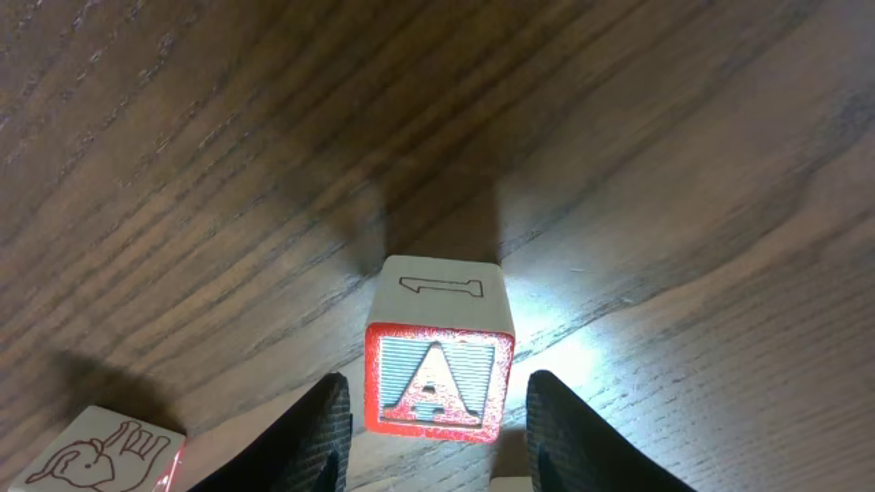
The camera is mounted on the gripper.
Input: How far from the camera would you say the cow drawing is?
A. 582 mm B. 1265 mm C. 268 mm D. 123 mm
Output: D. 123 mm
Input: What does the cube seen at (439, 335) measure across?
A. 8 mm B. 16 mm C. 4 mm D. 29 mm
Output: D. 29 mm
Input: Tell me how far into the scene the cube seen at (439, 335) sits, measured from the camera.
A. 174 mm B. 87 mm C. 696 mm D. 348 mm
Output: B. 87 mm
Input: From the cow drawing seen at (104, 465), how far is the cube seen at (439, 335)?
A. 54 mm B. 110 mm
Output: B. 110 mm
